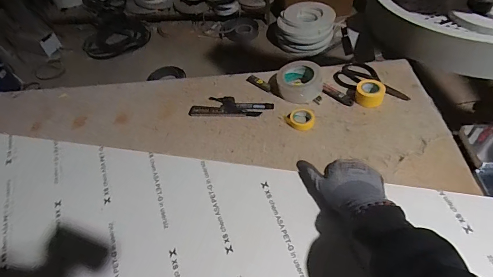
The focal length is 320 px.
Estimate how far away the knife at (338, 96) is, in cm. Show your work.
Opposite edges: (322, 87), (353, 104)
Actual size across the view ≈ 8.9 cm
Size in pixels = √((353 - 322)² + (104 - 87)²) = 35 px
Depth = focal length · actual size / size in pixels = 320 · 8.9 / 35 = 81.4 cm
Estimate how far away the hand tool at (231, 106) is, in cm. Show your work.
Opposite edges: (191, 106), (274, 107)
Actual size across the view ≈ 21.2 cm
Size in pixels = √((274 - 191)² + (107 - 106)²) = 83 px
Depth = focal length · actual size / size in pixels = 320 · 21.2 / 83 = 81.7 cm
